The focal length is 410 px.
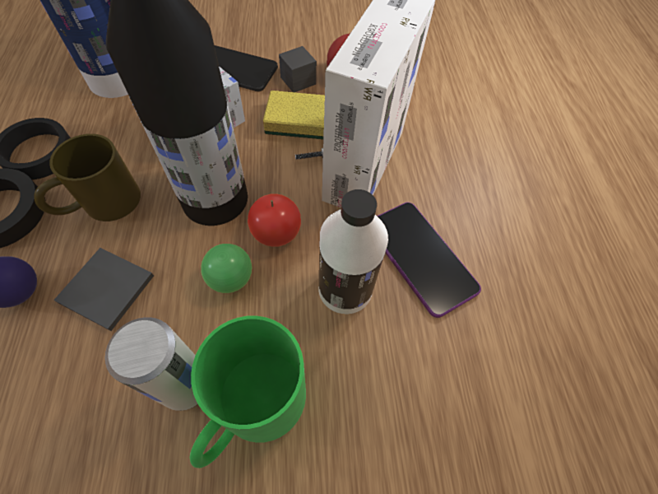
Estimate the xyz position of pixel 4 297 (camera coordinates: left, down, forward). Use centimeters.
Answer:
(34.3, 5.4, 43.6)

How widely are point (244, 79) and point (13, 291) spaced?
1.437 feet

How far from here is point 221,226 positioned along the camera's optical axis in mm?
535

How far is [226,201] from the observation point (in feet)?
1.652

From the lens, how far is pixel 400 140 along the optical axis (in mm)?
621

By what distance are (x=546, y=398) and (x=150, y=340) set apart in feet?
1.311

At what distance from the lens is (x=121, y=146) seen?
23.51 inches

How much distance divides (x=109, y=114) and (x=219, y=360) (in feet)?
1.489

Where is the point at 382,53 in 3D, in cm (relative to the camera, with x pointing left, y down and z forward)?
(-5.1, -18.6, 39.7)

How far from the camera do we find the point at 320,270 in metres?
0.434

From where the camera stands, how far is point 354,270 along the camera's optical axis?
38.3 centimetres

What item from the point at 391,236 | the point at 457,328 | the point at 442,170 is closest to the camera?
the point at 457,328

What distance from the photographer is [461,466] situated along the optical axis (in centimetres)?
40.5

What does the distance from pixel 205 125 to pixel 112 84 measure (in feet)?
1.100

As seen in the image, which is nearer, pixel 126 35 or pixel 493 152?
pixel 126 35

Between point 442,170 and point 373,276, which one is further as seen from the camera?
point 442,170

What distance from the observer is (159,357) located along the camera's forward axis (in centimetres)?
31.6

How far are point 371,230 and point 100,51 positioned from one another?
49.5 centimetres

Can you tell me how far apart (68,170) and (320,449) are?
43.9 centimetres

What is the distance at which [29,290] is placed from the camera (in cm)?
45.4

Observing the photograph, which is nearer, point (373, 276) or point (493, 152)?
point (373, 276)

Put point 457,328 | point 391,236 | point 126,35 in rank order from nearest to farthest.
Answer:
point 126,35 → point 457,328 → point 391,236

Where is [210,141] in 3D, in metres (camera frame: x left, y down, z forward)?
(0.120, -0.107, 0.417)
